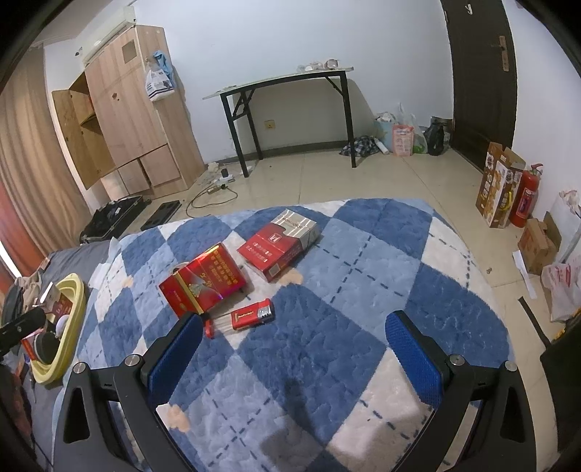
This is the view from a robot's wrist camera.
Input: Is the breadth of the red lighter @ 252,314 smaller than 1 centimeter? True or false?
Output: False
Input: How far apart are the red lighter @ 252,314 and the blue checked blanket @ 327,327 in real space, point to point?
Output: ~7.4 centimeters
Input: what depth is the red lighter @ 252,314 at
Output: ~21.4 centimeters
